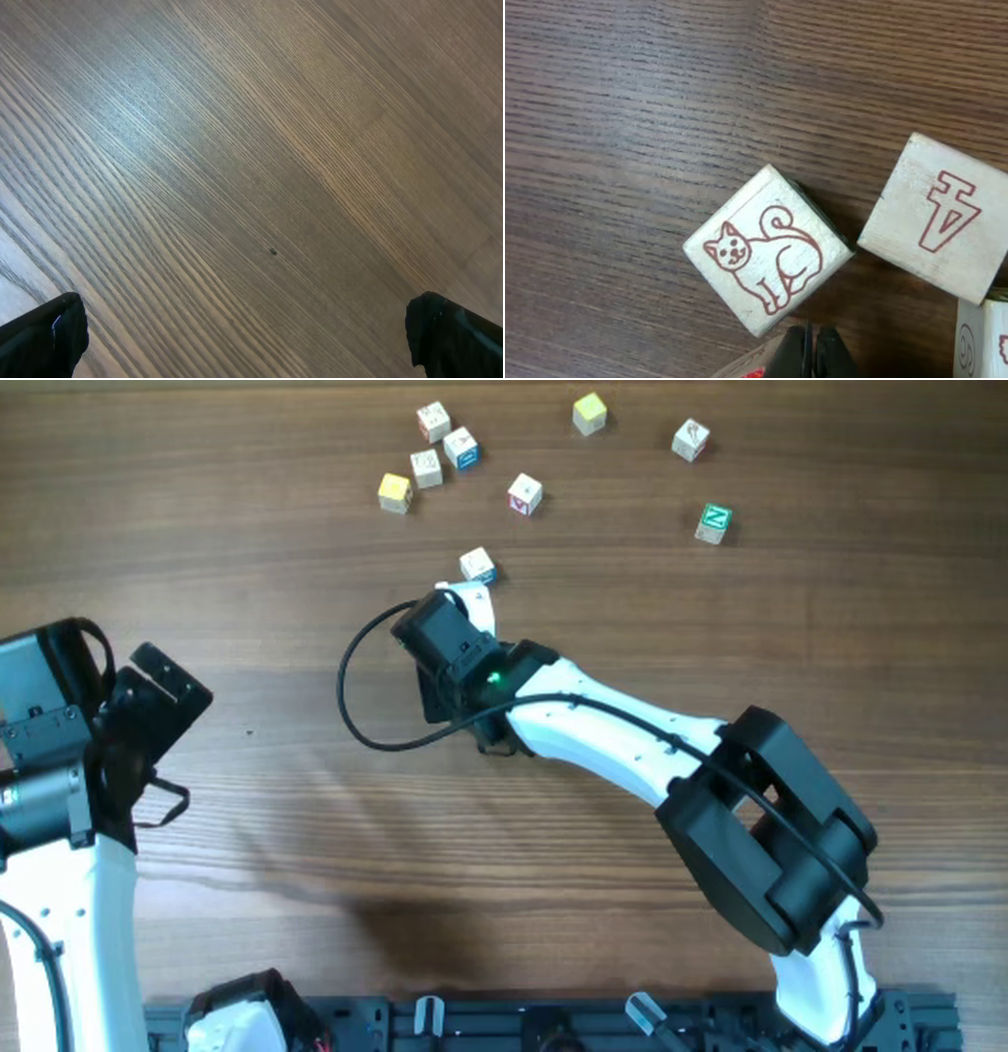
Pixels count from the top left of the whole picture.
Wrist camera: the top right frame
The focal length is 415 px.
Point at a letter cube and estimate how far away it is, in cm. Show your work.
Position in the image: (947, 218)
Opposite edges: (917, 275), (975, 160)
Apparent size = √((975 - 917)² + (275 - 160)²) = 129 px
True size ≈ 2.9 cm
Depth = focal length × true size / apparent size = 415 × 2.9 / 129 = 9.3 cm
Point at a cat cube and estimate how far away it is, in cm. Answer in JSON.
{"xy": [768, 257], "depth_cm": 9.7}
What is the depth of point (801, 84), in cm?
13.1
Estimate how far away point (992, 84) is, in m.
0.123
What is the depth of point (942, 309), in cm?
12.0
